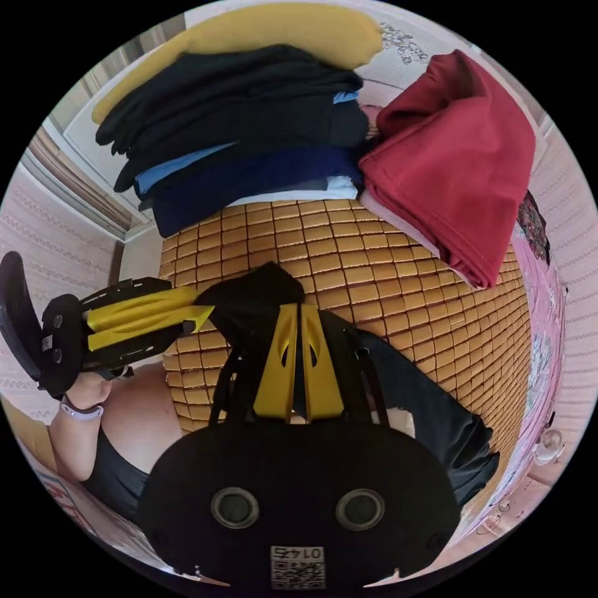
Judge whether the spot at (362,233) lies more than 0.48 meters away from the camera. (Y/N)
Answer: N.
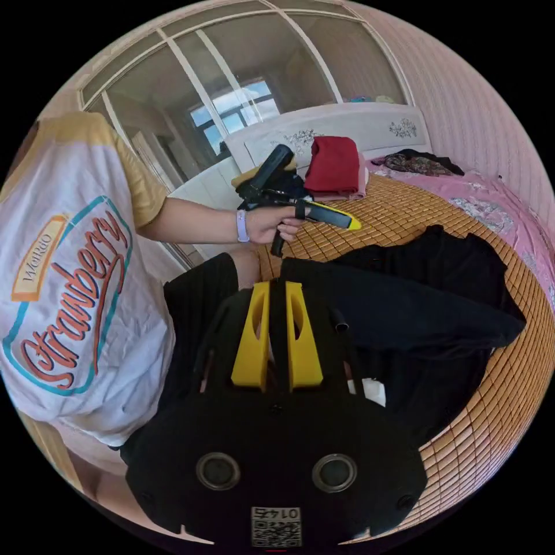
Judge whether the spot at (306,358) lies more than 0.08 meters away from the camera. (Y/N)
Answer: N.
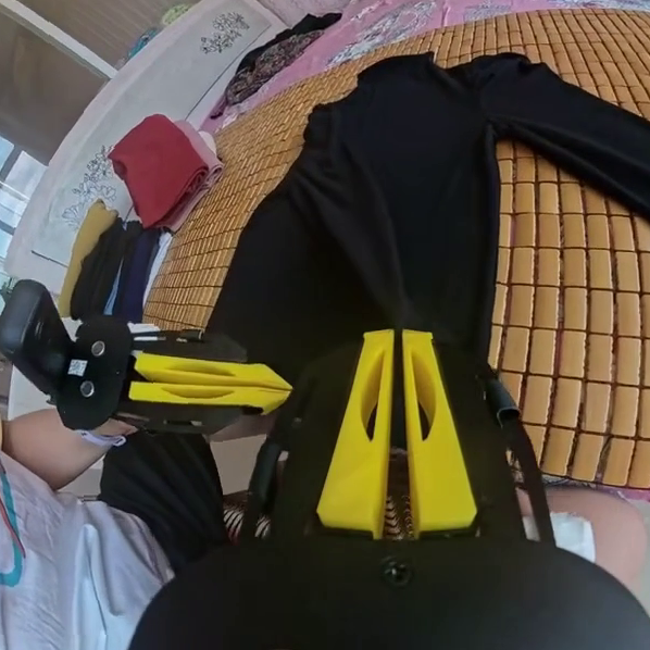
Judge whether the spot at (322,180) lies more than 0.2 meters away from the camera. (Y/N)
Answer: Y.
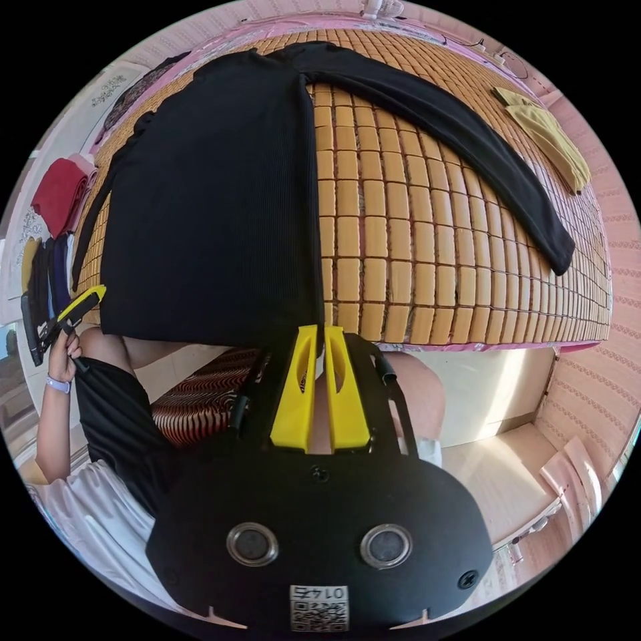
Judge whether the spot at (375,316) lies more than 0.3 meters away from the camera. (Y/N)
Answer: N.
